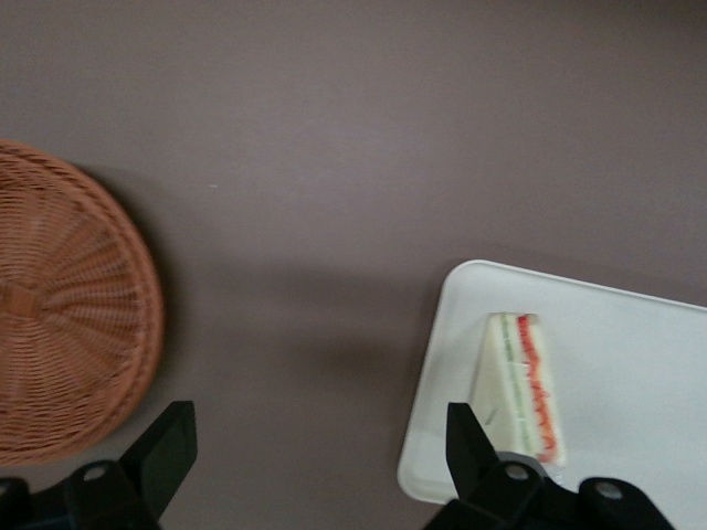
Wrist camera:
[INFO] the spot at <328, 92> / the reddish-brown wicker basket at <67, 331> distance: 345 millimeters.
[INFO] the reddish-brown wicker basket at <67, 331> range from camera: 419 millimeters.
[INFO] viewer distance to the spot at <442, 316>: 435 millimeters.
[INFO] extra camera distance the sandwich at <519, 387> compared to the spot at <517, 512>: 293 millimeters.
